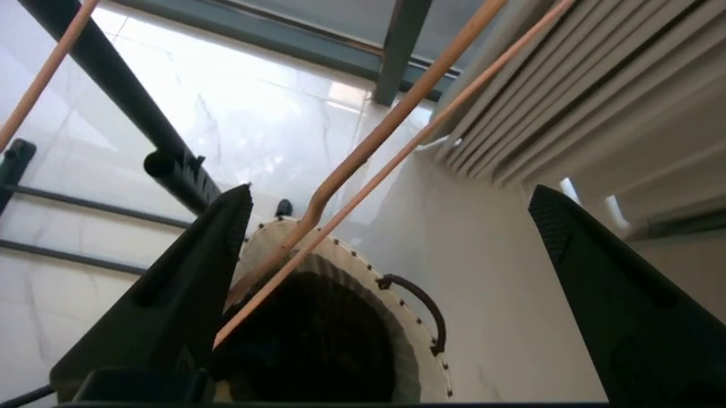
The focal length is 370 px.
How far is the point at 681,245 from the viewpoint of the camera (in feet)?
3.291

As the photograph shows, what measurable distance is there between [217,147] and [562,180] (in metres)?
1.020

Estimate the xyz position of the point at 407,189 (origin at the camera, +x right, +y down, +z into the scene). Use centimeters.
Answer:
(14.3, -4.5, 114.0)

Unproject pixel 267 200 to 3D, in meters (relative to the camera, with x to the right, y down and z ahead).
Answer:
(-0.274, -0.013, 1.062)

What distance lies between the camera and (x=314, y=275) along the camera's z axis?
2.864ft

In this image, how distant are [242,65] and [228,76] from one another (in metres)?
0.058

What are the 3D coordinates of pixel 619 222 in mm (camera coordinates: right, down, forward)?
(845, 60, 1187)

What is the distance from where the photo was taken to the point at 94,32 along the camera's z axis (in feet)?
0.647

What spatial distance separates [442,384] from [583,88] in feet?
2.107

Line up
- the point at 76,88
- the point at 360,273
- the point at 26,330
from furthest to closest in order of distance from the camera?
1. the point at 76,88
2. the point at 26,330
3. the point at 360,273

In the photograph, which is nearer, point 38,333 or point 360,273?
point 360,273

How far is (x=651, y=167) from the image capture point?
0.939 m

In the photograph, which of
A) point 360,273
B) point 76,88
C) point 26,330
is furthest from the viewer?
point 76,88

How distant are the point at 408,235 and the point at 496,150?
0.346 m

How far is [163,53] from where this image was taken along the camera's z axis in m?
1.123

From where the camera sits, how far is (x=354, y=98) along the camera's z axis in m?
1.190

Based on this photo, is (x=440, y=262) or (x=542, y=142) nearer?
(x=542, y=142)

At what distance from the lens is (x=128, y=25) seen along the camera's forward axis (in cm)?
112.7

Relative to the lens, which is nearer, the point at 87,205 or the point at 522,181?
the point at 87,205

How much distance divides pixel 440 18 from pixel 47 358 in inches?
51.72

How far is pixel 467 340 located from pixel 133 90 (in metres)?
1.036

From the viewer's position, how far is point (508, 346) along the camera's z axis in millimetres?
1061

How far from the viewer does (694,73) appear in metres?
0.663
